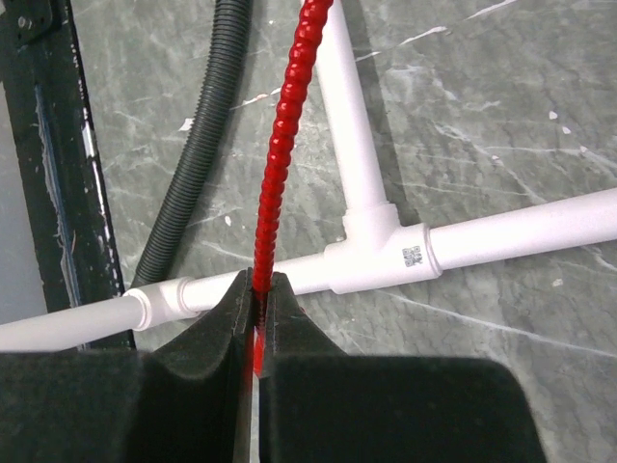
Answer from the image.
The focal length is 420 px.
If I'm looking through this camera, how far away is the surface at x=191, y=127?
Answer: 31.4 centimeters
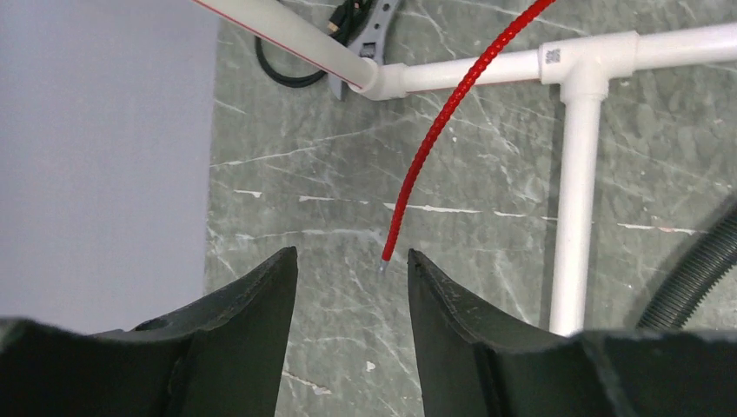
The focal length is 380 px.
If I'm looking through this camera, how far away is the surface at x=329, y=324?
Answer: 43.8 centimeters
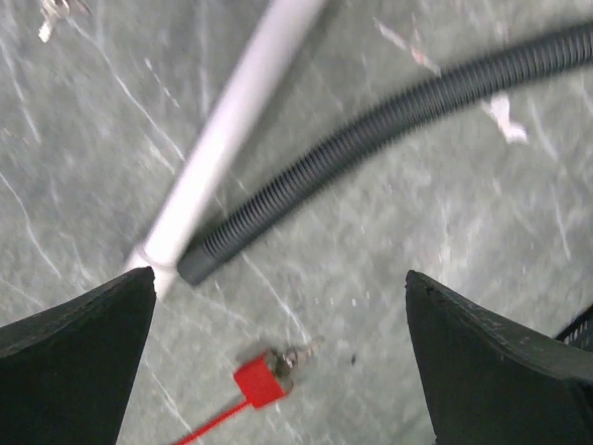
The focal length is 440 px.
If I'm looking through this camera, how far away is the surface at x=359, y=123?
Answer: 25.4 centimeters
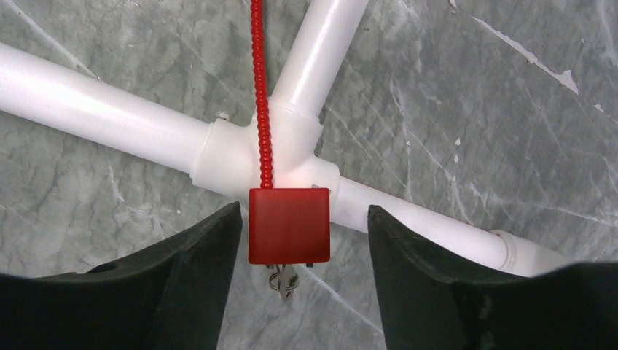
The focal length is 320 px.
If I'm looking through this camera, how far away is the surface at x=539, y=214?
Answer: 23.2 centimeters
